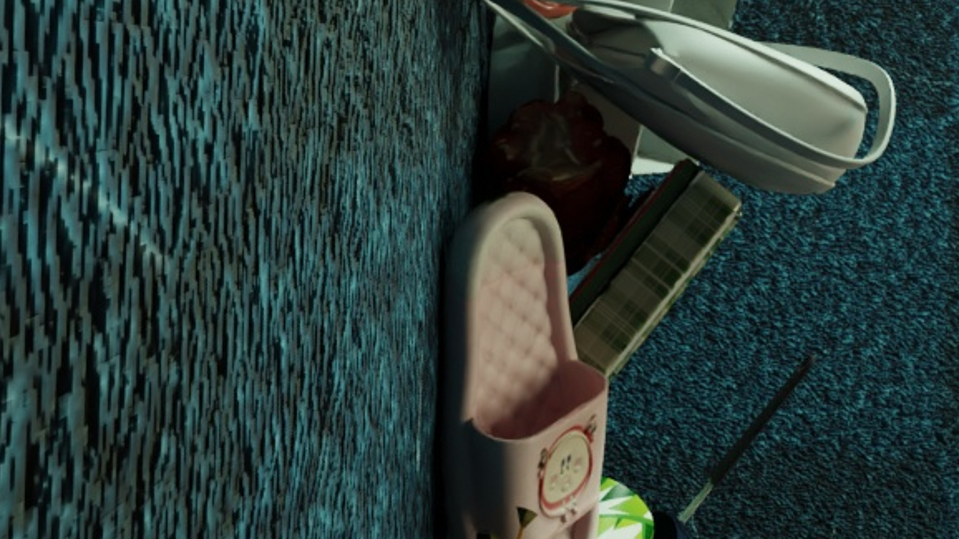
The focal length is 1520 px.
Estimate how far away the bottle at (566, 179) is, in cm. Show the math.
Edges: (508, 117), (623, 223)
Actual span ≈ 9.3 cm
Apparent span = √((623 − 508)² + (223 − 117)²) = 156 px
Depth = focal length × actual span ÷ apparent span = 1520 × 9.3 ÷ 156 = 90.6 cm
